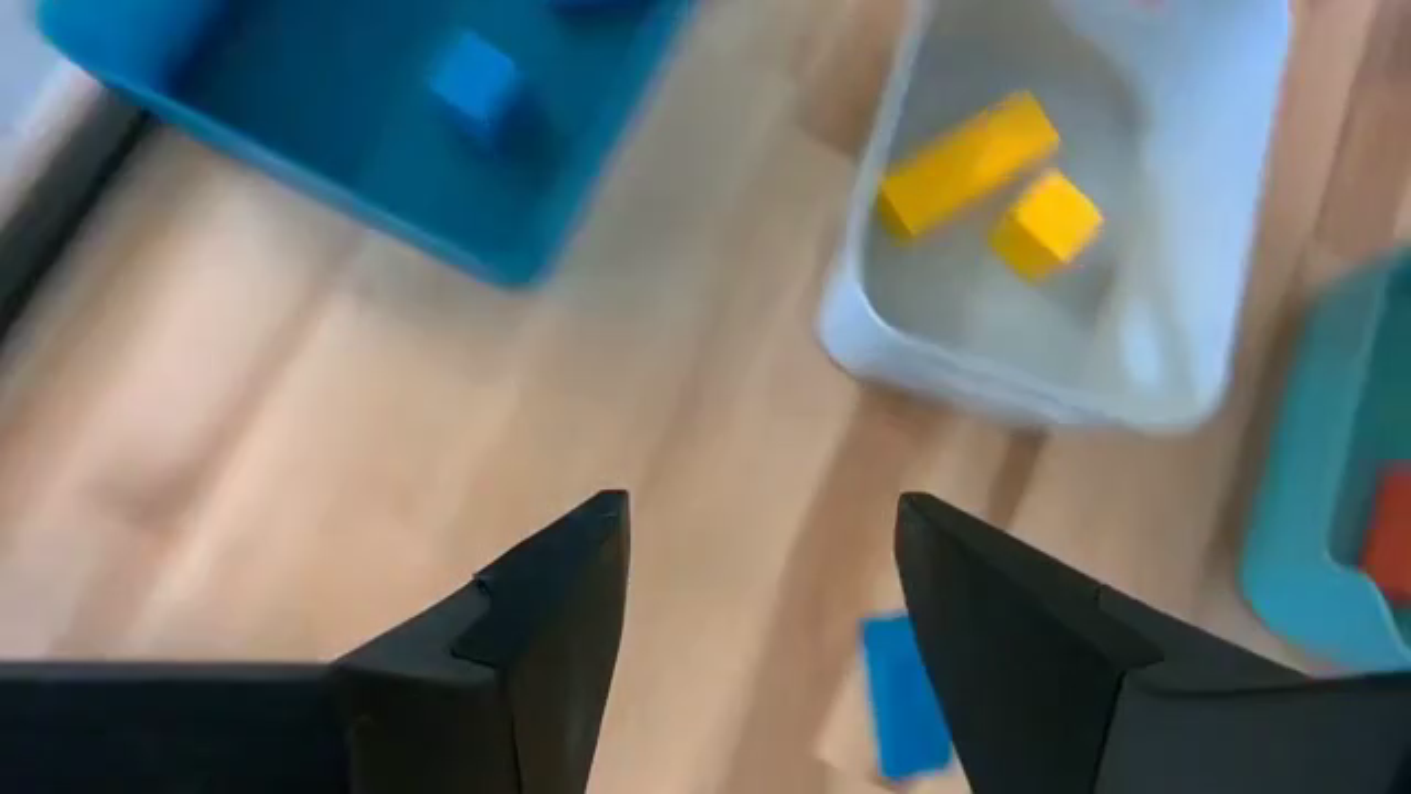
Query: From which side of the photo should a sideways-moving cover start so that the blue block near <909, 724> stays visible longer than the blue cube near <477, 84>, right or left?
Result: left
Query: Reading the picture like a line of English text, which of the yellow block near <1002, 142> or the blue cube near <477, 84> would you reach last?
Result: the yellow block
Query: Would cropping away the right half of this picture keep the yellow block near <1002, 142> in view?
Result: no
